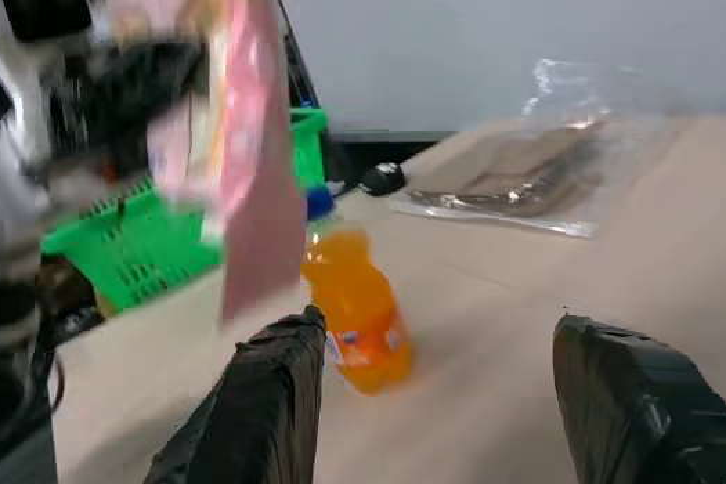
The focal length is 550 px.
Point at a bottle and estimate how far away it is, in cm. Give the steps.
Location: (358, 307)
Edges: (312, 189), (382, 388)
Apparent size = √((382 − 312)² + (388 − 189)²) = 211 px
Physical size ≈ 14.2 cm
Depth = focal length × physical size / apparent size = 550 × 14.2 / 211 = 37.0 cm
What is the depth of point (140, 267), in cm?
70.7
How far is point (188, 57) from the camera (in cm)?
22.2
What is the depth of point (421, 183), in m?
0.656
